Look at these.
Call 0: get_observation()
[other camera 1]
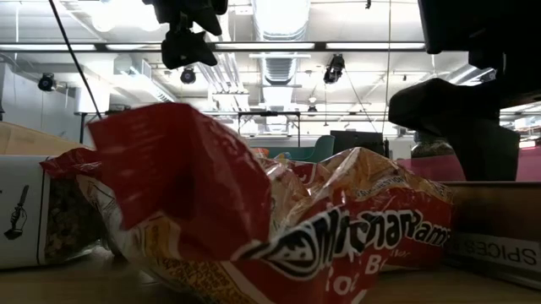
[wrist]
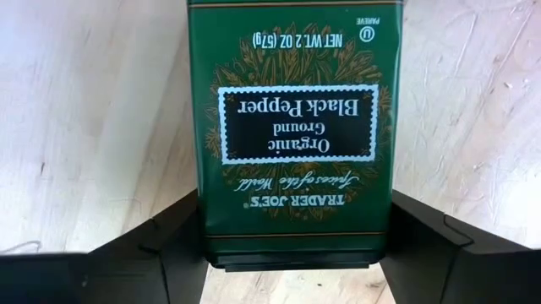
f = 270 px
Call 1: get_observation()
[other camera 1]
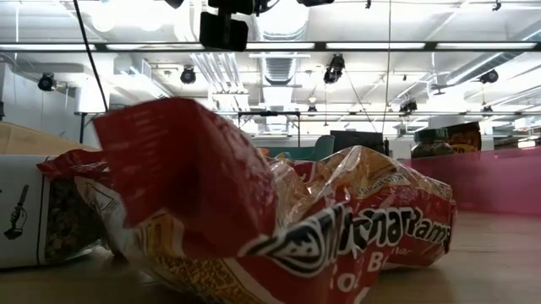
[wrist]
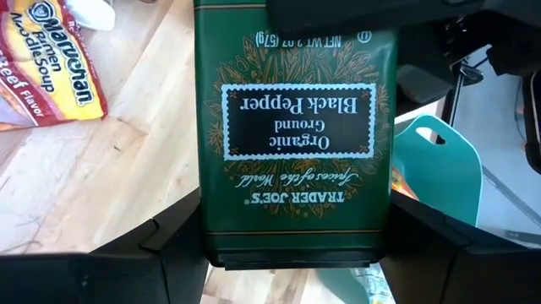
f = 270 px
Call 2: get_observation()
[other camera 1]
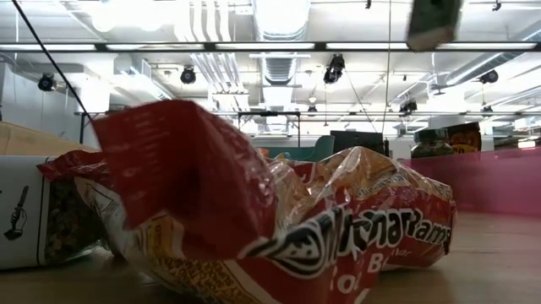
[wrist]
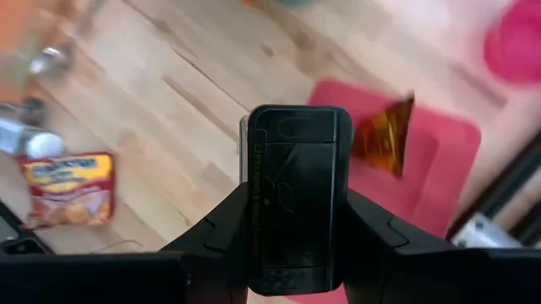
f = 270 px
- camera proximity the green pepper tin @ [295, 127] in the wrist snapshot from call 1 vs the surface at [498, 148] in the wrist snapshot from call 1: the green pepper tin @ [295, 127] in the wrist snapshot from call 1
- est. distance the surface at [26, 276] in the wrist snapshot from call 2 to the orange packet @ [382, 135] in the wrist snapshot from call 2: 29.9 centimetres
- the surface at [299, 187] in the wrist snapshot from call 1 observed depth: 7.9 centimetres
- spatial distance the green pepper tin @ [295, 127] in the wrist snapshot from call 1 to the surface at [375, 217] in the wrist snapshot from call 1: 3.6 centimetres
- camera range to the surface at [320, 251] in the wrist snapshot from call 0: 8.0 centimetres
